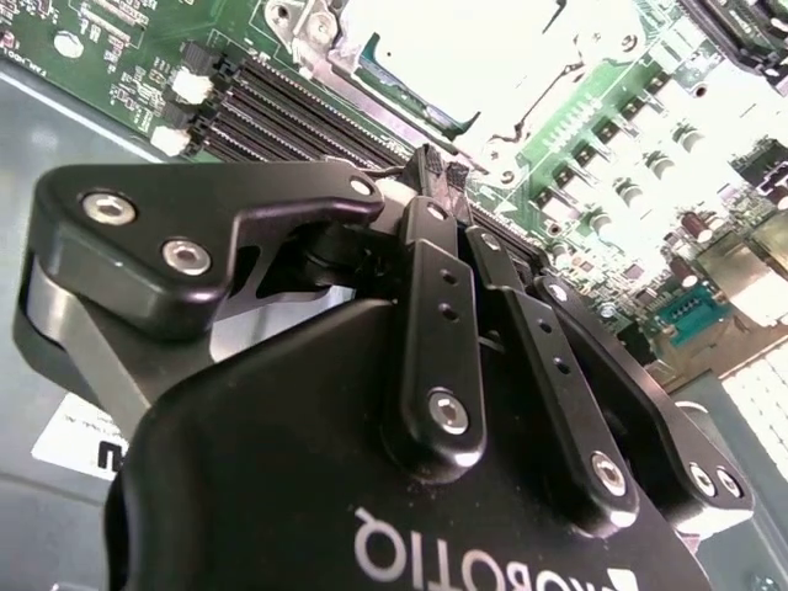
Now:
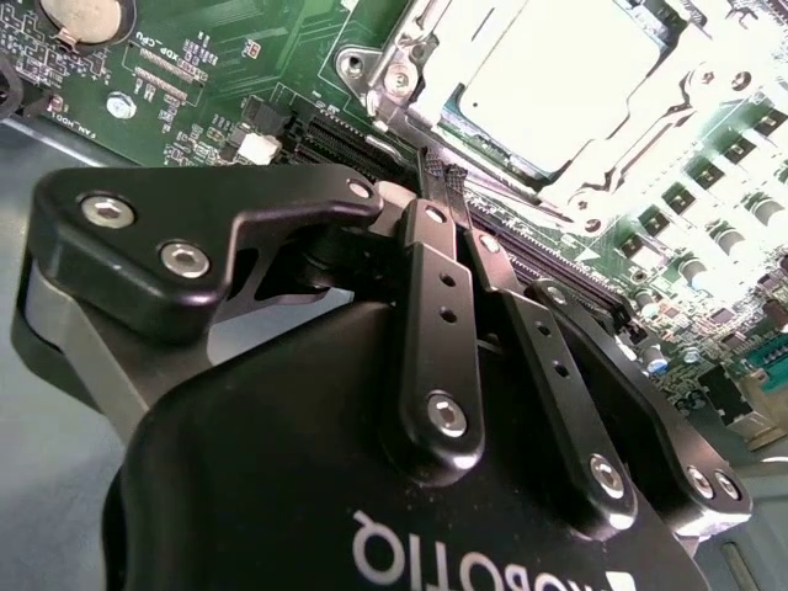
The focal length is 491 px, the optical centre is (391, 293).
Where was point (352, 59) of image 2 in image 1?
[281, 9]
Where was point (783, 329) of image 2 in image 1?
[684, 283]
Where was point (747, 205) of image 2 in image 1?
[647, 162]
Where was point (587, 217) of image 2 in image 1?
[502, 169]
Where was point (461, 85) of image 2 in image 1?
[375, 35]
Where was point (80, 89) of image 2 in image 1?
[30, 27]
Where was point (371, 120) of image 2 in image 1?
[297, 66]
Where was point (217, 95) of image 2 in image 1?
[157, 38]
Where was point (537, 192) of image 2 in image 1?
[452, 142]
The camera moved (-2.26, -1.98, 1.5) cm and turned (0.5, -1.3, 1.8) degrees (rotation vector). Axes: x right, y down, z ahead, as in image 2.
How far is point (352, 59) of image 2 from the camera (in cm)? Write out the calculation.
Match in image 1: (281, 9)
Lens distortion: small
With the camera's turn undone = (281, 9) rotated by (-0.5, 1.3, -1.8) degrees = (284, 19)
Parallax in x = 284 - 352 = -68 px
Pixels from centre = 284 - 391 = -107 px
Depth = (focal length × move right - pixels from centre × move ahead) / parallax = (491 × (-2.26) - (-107) × 1.5) / (-68) = (-1109.66 - (-160.5)) / (-68) = -949.16 / (-68) = 14.0 cm
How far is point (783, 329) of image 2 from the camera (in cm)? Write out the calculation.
Match in image 1: (684, 283)
Lens distortion: too large to triangulate
Estimated depth ≈ 18.0 cm
